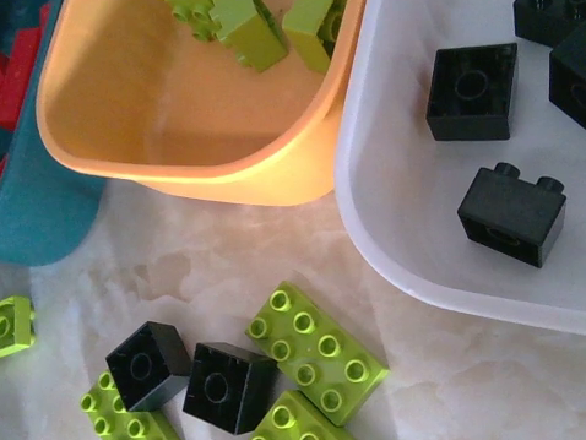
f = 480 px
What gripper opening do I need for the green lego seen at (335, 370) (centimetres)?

around 3.0 cm

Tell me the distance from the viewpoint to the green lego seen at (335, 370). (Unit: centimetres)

around 20.3 cm

